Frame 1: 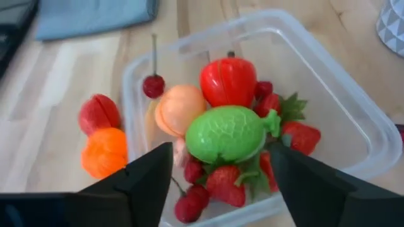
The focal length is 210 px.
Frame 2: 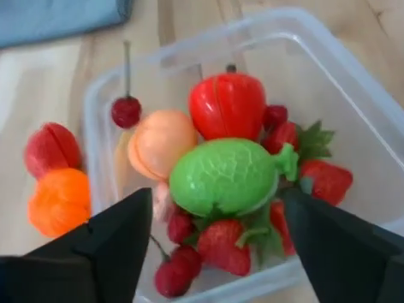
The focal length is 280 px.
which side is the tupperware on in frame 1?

Right.

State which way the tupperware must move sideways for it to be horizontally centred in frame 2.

Left.

